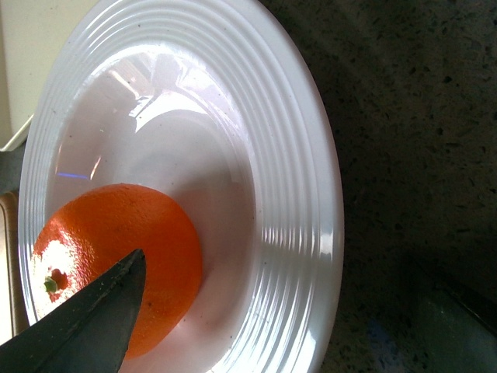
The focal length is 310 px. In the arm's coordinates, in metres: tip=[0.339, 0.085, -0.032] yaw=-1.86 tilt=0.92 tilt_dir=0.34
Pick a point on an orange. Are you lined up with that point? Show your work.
Orange: pixel (116, 219)
Going straight down, the gripper lands at: (272, 259)
Gap right in the picture ≈ -0.055 m
Gap up in the picture ≈ 0.013 m
Picture right, in the arm's axes = (cos(yaw), sin(yaw)) = (cos(-1.86), sin(-1.86)) = (-0.285, -0.958)
Picture up, in the arm's axes = (-sin(yaw), cos(yaw)) = (0.958, -0.285)
Move = gap right × picture right + gap up × picture up = -0.055 × (-0.285, -0.958) + 0.013 × (0.958, -0.285) = (0.028, 0.049) m
New position = tip + move = (0.339, 0.085) + (0.028, 0.049) = (0.367, 0.134) m
Length of the move = √(0.028² + 0.049²) = 0.056 m
Lined up (within 0.02 m)? 0.056 ≥ 0.02, so no
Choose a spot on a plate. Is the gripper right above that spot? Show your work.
Plate: pixel (187, 99)
Going straight down, the gripper lands at: (272, 259)
Gap right in the picture ≈ -0.049 m
Gap up in the picture ≈ 0.071 m
Picture right, in the arm's axes = (cos(yaw), sin(yaw)) = (cos(-1.86), sin(-1.86)) = (-0.285, -0.958)
Picture up, in the arm's axes = (-sin(yaw), cos(yaw)) = (0.958, -0.285)
Move = gap right × picture right + gap up × picture up = -0.049 × (-0.285, -0.958) + 0.071 × (0.958, -0.285) = (0.082, 0.027) m
New position = tip + move = (0.339, 0.085) + (0.082, 0.027) = (0.421, 0.112) m
Length of the move = √(0.082² + 0.027²) = 0.086 m
Lined up (within 0.02 m)? 0.086 ≥ 0.02, so no
